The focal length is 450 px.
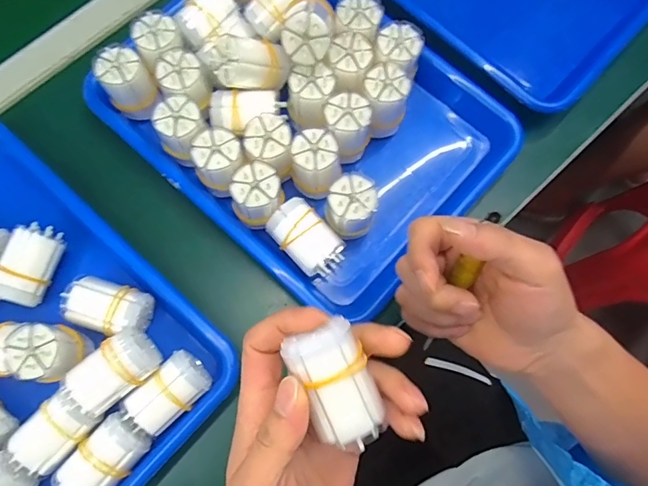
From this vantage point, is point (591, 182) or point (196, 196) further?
point (591, 182)

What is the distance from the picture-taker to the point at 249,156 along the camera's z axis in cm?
35.8

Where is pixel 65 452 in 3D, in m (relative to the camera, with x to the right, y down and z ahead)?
(-0.200, 0.162, 0.336)

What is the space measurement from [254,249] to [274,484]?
0.200 meters

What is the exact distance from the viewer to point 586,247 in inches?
53.36

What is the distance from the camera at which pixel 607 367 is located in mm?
296

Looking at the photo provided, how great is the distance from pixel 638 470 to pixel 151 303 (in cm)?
38.1

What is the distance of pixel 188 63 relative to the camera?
14.70 inches

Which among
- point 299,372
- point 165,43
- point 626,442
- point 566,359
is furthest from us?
point 165,43

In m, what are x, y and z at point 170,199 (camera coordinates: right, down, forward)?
(-0.144, -0.040, 0.419)

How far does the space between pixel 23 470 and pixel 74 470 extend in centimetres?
3.5

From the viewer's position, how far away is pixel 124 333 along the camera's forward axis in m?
0.316

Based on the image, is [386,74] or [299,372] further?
[386,74]

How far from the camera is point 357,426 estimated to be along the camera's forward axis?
0.730 feet

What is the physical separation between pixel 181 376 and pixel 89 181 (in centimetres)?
21.6

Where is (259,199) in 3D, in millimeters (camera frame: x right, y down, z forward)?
(-49, -33, 347)

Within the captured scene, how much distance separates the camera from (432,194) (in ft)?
1.361

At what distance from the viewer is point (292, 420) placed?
0.209 metres

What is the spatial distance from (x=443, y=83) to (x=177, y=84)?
23.7 cm

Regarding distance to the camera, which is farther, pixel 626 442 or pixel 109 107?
pixel 109 107

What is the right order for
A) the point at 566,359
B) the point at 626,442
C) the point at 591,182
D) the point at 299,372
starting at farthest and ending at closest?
the point at 591,182, the point at 626,442, the point at 566,359, the point at 299,372

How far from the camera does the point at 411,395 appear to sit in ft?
0.749

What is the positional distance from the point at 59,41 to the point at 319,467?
467mm
